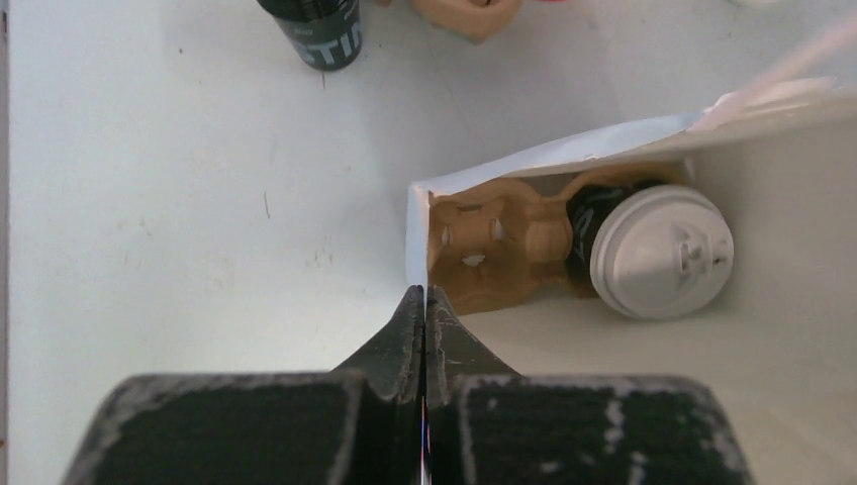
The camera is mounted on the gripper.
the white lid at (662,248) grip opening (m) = 0.09
